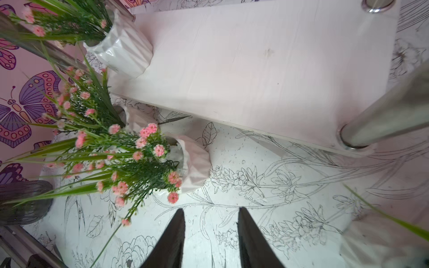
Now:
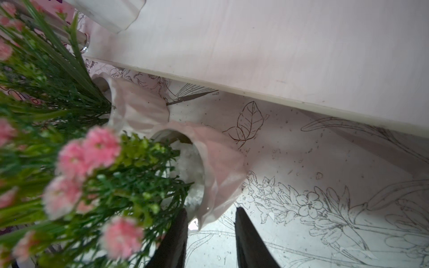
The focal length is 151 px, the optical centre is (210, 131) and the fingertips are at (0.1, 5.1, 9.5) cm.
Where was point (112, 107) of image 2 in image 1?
[126, 123]
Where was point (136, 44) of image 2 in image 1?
[142, 87]
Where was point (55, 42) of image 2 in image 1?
[98, 86]
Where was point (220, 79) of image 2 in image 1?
[189, 110]
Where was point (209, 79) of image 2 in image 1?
[183, 109]
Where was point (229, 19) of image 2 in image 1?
[195, 80]
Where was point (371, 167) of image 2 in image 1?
[265, 155]
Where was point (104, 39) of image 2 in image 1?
[119, 82]
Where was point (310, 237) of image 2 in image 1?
[239, 196]
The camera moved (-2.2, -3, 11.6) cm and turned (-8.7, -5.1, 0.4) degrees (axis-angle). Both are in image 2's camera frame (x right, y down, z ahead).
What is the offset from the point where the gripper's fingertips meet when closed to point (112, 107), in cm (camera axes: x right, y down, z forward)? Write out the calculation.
In image 1: (126, 123)
Lens distortion: small
Without the rotation = (126, 123) rotated by (8.7, 5.1, -0.4) degrees = (141, 101)
Shift in x = 141 - 112 = 29 px
Pixels from centre = 141 - 210 = -69 px
Depth = (focal length * move right - pixels from centre * move ahead) / shift = (151 * (-2.2) - (-69) * 11.6) / 29 = (-332.2 - (-800.4)) / 29 = 468.2 / 29 = 16.1 cm
Right of the camera: about -10.5 cm
Down from the camera: about -2.4 cm
From the fingertips = (right, down, depth) - fingertips = (-10.5, -2.4, 16.1) - (0.1, 5.1, 9.5) = (-10.6, -7.5, 6.6) cm
Between the fingers? no
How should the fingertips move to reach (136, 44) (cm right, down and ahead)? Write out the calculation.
In image 1: (142, 87)
Lens distortion: small
Without the rotation = (142, 87) rotated by (8.7, 5.1, -0.4) degrees = (154, 63)
Shift in y = 63 - 44 = 19 px
Pixels from centre = 63 - 131 = -68 px
Depth = (focal length * move down - pixels from centre * move ahead) / shift = (151 * (-3) - (-68) * 11.6) / 19 = (-453 - (-788.8)) / 19 = 335.8 / 19 = 17.7 cm
Right of the camera: about -8.7 cm
Down from the camera: about -9.5 cm
From the fingertips = (right, down, depth) - fingertips = (-8.7, -9.5, 17.7) - (0.1, 5.1, 9.5) = (-8.8, -14.6, 8.2) cm
Between the fingers? no
